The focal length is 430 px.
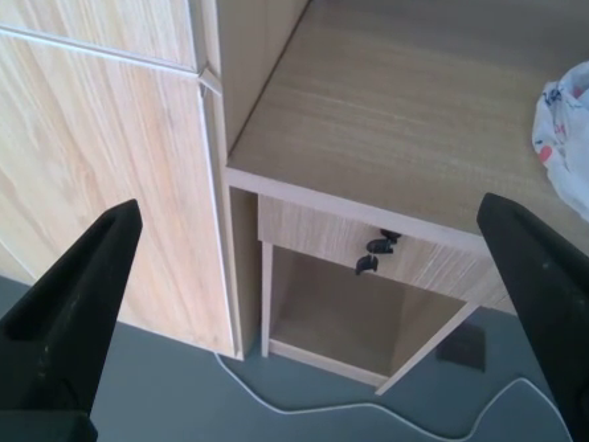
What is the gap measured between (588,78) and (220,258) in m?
0.461

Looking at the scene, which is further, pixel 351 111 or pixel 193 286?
pixel 193 286

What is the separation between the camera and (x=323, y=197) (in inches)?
16.41

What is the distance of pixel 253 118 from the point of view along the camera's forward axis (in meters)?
0.460

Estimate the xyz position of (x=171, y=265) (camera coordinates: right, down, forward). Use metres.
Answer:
(-0.175, 0.066, 0.616)

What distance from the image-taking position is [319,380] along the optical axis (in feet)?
3.260

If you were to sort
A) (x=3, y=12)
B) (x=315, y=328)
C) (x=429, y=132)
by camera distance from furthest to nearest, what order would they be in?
(x=315, y=328) → (x=429, y=132) → (x=3, y=12)

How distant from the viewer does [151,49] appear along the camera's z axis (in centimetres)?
32.3

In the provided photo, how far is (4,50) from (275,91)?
260mm

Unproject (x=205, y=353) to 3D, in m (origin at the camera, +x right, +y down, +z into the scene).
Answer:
(-0.205, 0.315, 1.000)

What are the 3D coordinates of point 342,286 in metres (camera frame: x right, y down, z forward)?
(0.109, 0.151, 0.984)

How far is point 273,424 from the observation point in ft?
3.066

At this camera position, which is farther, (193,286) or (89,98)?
(193,286)

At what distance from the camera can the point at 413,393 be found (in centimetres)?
101.1

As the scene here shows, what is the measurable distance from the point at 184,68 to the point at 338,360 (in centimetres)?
71.8

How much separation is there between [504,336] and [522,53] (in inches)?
30.85

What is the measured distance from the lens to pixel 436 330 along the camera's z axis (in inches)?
26.94

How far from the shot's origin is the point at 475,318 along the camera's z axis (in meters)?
1.135

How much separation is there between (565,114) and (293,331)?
0.637 meters

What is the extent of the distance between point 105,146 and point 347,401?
793mm

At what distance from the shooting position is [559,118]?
462 millimetres

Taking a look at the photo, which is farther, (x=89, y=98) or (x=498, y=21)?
(x=498, y=21)

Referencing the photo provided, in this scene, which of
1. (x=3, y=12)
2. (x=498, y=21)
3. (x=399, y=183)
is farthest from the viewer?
(x=498, y=21)
